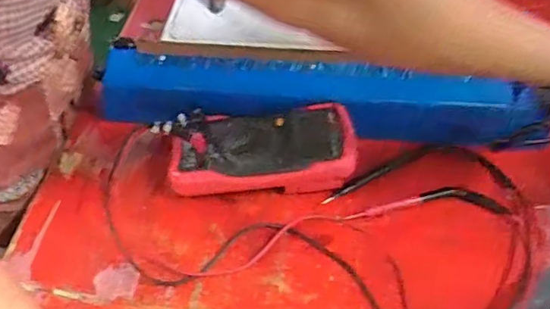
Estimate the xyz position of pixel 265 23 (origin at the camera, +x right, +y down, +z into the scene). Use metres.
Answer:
(-0.012, -0.169, 0.702)

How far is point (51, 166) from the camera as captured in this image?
624 mm

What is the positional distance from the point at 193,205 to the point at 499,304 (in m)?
0.315

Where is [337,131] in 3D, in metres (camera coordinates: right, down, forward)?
(0.068, -0.025, 0.602)

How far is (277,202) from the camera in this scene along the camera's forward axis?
0.585 m

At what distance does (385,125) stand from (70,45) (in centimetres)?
37.4

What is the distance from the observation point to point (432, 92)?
608 millimetres

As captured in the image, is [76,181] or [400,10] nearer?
[400,10]

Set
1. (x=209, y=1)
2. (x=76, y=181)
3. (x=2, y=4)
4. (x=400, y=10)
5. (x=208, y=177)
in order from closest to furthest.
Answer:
(x=400, y=10) < (x=2, y=4) < (x=208, y=177) < (x=76, y=181) < (x=209, y=1)

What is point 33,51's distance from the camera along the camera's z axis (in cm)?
55.1

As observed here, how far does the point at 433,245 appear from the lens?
0.562 metres

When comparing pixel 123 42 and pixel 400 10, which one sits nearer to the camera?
pixel 400 10

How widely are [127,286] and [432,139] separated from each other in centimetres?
38.4

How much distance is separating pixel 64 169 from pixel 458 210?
44.0cm

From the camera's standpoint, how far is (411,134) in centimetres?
65.3

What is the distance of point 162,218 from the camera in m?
0.575

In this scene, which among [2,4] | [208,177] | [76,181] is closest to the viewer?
[2,4]

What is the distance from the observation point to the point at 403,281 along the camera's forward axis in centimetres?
53.5

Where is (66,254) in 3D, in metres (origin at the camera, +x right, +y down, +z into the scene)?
(-0.211, 0.101, 0.546)

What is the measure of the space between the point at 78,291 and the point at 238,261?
15.4 cm

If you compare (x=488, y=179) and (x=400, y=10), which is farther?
(x=488, y=179)

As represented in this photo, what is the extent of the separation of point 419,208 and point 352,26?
294 mm

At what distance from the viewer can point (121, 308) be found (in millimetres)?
503
